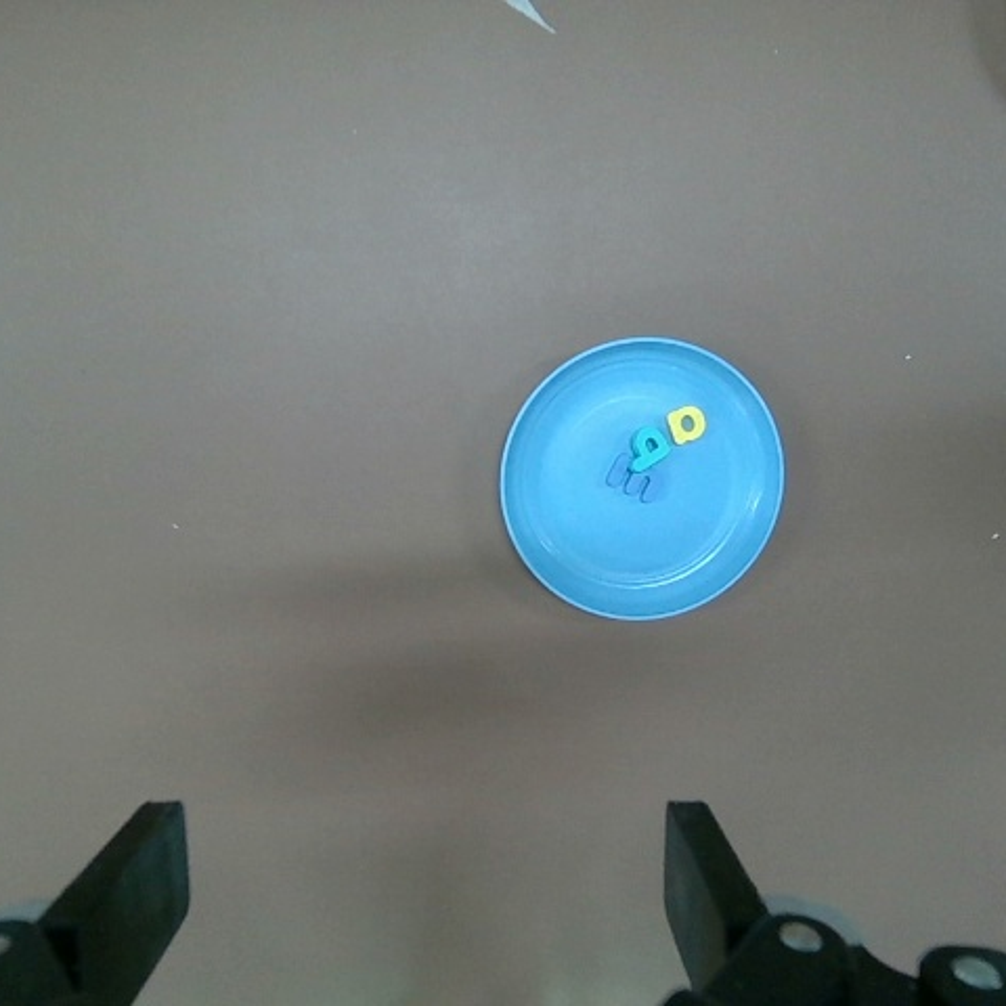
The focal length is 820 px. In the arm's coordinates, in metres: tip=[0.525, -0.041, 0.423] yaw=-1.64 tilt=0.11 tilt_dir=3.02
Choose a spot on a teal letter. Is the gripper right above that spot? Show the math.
Teal letter: at (650, 443)
Where the gripper would land: (469, 480)
Error right in the image: about 0.129 m
Error up in the image: about 0.025 m
Image right, in the arm's axes = (cos(yaw), sin(yaw)) = (cos(-1.64), sin(-1.64)) = (-0.069, -0.998)
Image up, in the arm's axes = (-sin(yaw), cos(yaw)) = (0.998, -0.069)
Move = error right * image right + error up * image up = 0.129 * (-0.069, -0.998) + 0.025 * (0.998, -0.069) = (0.016, -0.130) m
New position = tip + move = (0.525, -0.041) + (0.016, -0.130) = (0.541, -0.171) m
Distance to move = sqrt(0.016^2 + (-0.130)^2) = 0.131 m
Lined up (within 0.02 m)? 0.131 >= 0.02, so no
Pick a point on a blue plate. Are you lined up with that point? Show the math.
Blue plate: at (642, 558)
Where the gripper would land: (469, 480)
Error right in the image: about 0.123 m
Error up in the image: about -0.059 m
Image right, in the arm's axes = (cos(yaw), sin(yaw)) = (cos(-1.64), sin(-1.64)) = (-0.069, -0.998)
Image up, in the arm's axes = (-sin(yaw), cos(yaw)) = (0.998, -0.069)
Move = error right * image right + error up * image up = 0.123 * (-0.069, -0.998) + (-0.059) * (0.998, -0.069) = (-0.067, -0.119) m
New position = tip + move = (0.525, -0.041) + (-0.067, -0.119) = (0.458, -0.160) m
Distance to move = sqrt((-0.067)^2 + (-0.119)^2) = 0.137 m
Lined up (within 0.02 m)? 0.137 >= 0.02, so no
